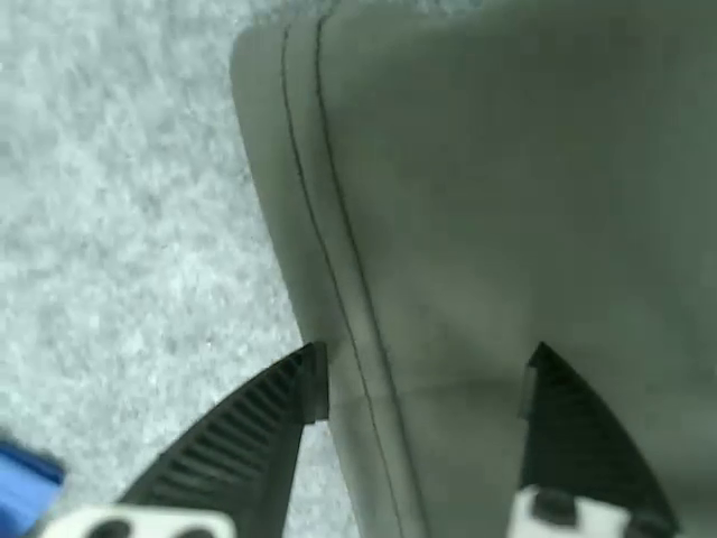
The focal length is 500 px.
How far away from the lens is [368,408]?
0.14m

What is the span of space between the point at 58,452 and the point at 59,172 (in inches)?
3.32

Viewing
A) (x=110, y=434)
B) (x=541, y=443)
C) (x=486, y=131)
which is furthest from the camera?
(x=110, y=434)

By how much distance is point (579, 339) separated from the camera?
0.420 ft

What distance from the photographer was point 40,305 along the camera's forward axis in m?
0.13

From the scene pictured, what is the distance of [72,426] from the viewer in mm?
145

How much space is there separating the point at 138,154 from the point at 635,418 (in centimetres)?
14.2

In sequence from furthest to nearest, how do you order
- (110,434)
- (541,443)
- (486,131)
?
(110,434) > (486,131) > (541,443)

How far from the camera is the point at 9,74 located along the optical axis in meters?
0.11

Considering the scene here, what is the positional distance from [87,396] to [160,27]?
9.8 centimetres

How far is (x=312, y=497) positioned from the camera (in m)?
0.16

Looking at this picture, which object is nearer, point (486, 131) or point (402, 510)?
point (486, 131)

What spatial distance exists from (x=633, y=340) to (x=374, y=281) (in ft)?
0.23

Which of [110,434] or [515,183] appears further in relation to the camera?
[110,434]

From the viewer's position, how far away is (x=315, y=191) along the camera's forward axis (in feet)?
0.40

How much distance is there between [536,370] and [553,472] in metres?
0.03

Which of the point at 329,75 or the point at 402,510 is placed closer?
the point at 329,75

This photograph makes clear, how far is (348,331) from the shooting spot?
0.13 meters

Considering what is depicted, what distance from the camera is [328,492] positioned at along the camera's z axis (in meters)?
0.16

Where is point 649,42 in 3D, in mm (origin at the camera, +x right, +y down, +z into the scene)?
(63, -49, 109)

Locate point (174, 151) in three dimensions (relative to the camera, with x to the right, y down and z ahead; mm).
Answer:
(-42, -27, 116)

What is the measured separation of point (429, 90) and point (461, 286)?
46mm

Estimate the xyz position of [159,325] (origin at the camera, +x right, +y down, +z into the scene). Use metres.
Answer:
(-0.052, 0.014, 0.134)
